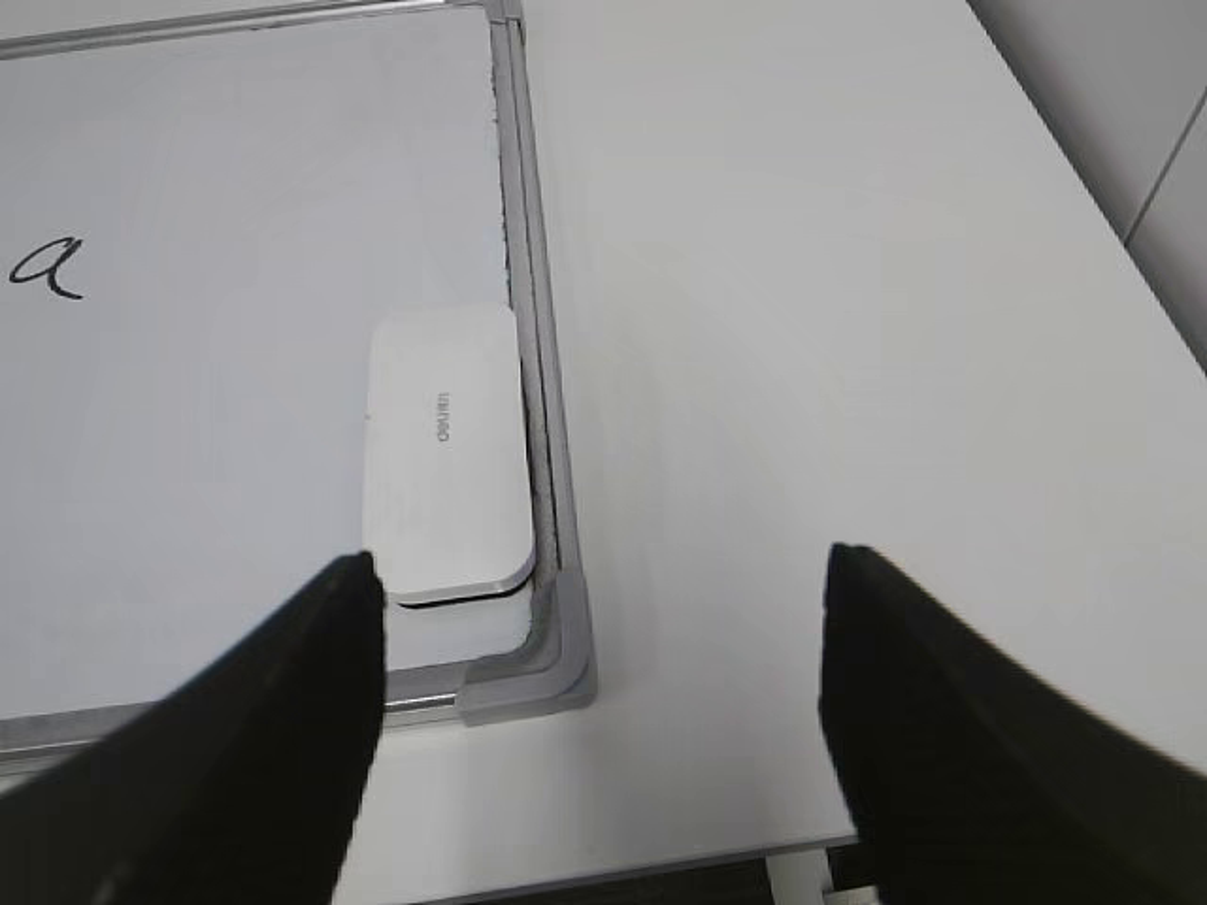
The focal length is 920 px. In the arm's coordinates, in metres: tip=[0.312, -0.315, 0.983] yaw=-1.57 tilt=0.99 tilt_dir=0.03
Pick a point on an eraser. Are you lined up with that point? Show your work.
Eraser: at (447, 455)
Where the gripper would land if lowered vertically: (613, 845)
Gap right in the image ≈ -0.064 m
Gap up in the image ≈ 0.142 m
Image right, in the arm's axes = (cos(yaw), sin(yaw)) = (cos(-1.57), sin(-1.57)) = (0.001, -1.000)
Image up, in the arm's axes = (-sin(yaw), cos(yaw)) = (1.000, 0.001)
Move = gap right × image right + gap up × image up = -0.064 × (0.001, -1.000) + 0.142 × (1.000, 0.001) = (0.142, 0.064) m
Target = tip + move = (0.312, -0.315) + (0.142, 0.064) = (0.454, -0.251) m
Length of the move = √(0.142² + 0.064²) = 0.156 m
Lined up (within 0.02 m)? 0.156 ≥ 0.02, so no
